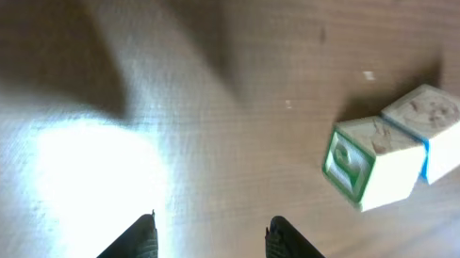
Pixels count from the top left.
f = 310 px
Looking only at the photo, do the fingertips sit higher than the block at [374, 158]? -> No.
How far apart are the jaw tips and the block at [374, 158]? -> 0.081 meters.
